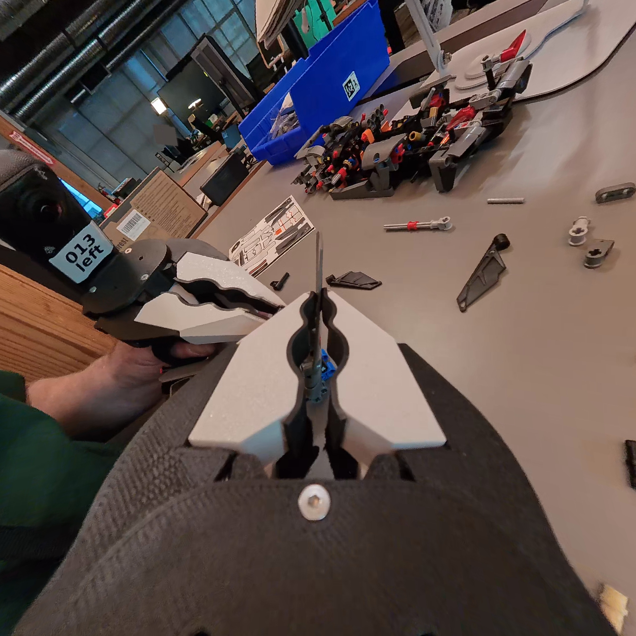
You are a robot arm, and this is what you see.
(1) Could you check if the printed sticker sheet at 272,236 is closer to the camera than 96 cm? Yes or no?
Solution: Yes
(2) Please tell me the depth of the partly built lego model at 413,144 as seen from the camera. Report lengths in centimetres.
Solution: Roughly 26.8 cm
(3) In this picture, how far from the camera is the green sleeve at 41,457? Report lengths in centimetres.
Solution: Roughly 19.6 cm
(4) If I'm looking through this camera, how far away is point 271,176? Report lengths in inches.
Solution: Roughly 23.5 in
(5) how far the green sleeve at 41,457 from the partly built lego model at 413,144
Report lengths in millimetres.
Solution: Roughly 414 mm
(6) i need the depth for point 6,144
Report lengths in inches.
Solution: Roughly 155.2 in
